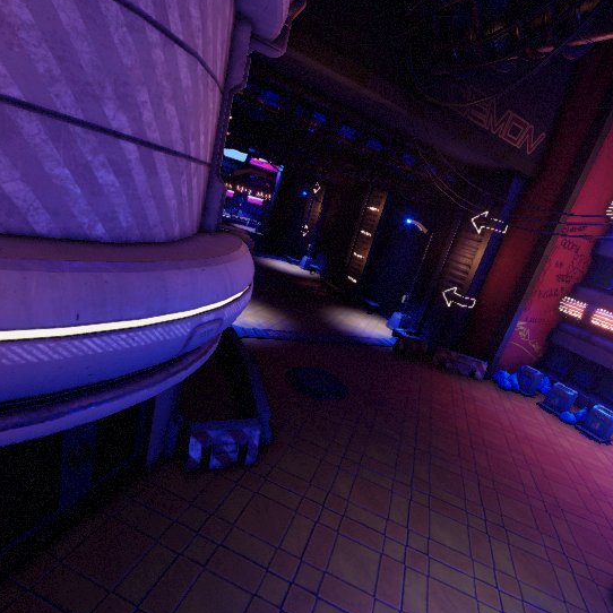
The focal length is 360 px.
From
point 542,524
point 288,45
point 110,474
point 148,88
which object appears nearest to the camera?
point 148,88

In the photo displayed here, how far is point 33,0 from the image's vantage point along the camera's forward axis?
282 centimetres

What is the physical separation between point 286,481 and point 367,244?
20.3 metres

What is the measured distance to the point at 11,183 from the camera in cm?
307

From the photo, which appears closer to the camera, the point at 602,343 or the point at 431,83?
the point at 431,83

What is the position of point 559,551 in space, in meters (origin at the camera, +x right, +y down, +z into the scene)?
(5.66, 5.48, 7.51)

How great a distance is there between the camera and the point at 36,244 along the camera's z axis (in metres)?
3.10

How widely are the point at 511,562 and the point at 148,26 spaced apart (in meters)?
10.1

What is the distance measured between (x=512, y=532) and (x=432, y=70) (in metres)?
13.5

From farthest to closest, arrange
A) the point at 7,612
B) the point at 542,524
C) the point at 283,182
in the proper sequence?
the point at 283,182 > the point at 542,524 > the point at 7,612

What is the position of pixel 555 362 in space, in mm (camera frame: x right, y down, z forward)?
(13327, 3012, 18510)

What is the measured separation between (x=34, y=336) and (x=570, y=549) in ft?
35.5

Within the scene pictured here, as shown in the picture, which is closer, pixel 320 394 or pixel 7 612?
pixel 7 612

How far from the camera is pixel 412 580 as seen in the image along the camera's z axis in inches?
237

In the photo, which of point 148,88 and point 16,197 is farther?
point 148,88

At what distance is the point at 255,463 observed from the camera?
7.86m

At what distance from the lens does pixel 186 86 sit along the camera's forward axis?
4.06m

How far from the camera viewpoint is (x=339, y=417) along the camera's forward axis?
34.5ft

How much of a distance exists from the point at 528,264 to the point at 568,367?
21.5ft

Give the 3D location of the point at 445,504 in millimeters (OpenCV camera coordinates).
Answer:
(3256, 4658, 8053)

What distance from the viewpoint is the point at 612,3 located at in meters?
6.75

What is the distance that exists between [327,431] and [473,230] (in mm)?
13504

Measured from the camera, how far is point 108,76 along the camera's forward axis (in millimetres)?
3310
